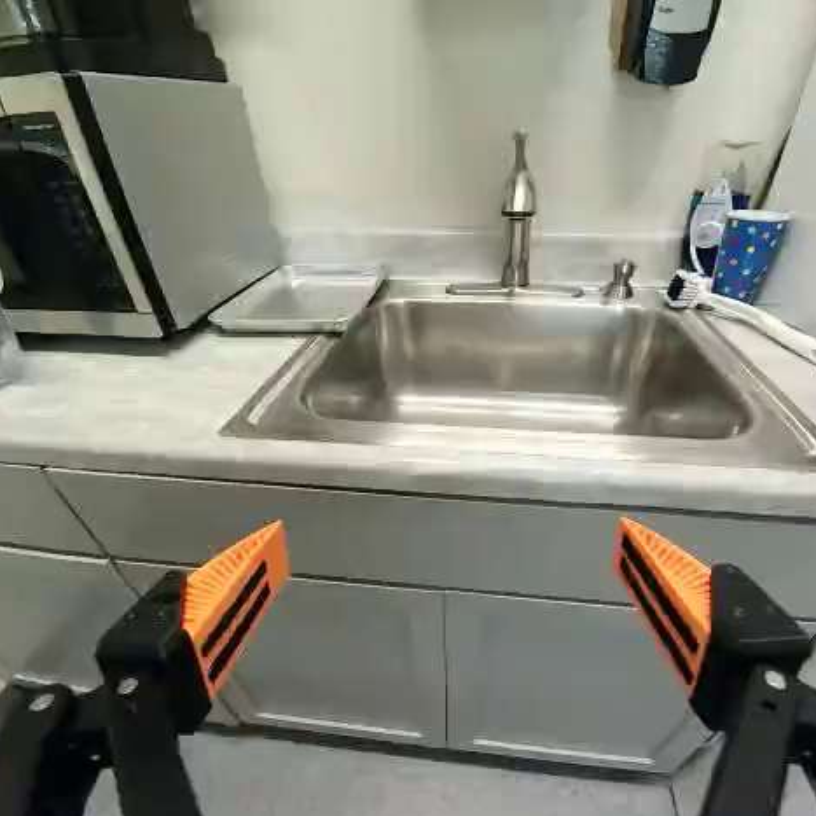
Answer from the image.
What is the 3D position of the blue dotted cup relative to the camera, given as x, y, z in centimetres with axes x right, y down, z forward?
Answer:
46.8, -31.2, 62.7
